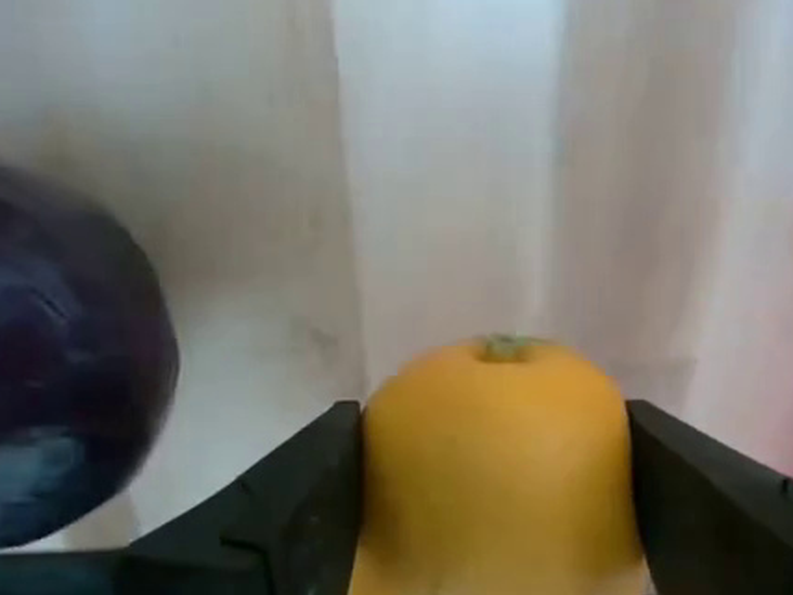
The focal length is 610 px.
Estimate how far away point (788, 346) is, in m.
0.167
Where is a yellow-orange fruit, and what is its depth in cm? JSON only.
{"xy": [498, 568], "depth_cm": 8.3}
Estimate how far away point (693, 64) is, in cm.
12.7
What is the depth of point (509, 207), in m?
0.137
